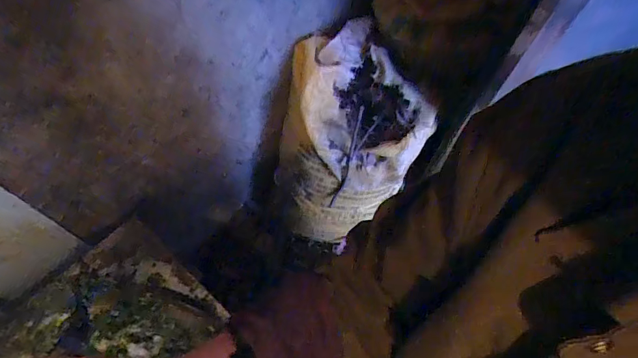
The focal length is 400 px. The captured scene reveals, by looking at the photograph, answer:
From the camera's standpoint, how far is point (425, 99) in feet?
3.485

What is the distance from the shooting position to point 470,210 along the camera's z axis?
0.239 m

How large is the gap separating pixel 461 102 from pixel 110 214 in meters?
0.893

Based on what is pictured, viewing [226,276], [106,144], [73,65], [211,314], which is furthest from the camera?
[226,276]

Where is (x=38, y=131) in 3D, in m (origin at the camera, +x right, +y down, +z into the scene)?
(-0.452, -0.077, 0.661)

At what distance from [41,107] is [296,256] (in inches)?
34.85

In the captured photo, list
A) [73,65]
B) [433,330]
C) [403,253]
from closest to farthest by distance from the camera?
[433,330] → [403,253] → [73,65]

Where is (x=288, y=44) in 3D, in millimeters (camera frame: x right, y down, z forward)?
(-75, -338, 1009)

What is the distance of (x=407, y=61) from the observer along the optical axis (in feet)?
3.510

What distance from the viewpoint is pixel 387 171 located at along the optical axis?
3.438 ft

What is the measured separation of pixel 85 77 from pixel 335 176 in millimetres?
615

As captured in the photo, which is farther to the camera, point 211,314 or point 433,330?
point 211,314

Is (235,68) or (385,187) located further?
(385,187)

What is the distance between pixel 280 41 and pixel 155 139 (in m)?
0.376

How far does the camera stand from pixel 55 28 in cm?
57.6

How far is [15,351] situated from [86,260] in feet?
0.537

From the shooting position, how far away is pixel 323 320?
0.349 metres

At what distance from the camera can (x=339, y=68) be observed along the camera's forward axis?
1.019 m

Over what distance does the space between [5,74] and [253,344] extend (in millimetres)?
505

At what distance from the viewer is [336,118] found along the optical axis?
1.023 metres

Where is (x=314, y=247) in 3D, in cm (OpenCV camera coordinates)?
(-1.5, 22.4, 133.7)

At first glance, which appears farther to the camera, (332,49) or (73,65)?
(332,49)

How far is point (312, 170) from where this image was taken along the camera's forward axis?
1.088m
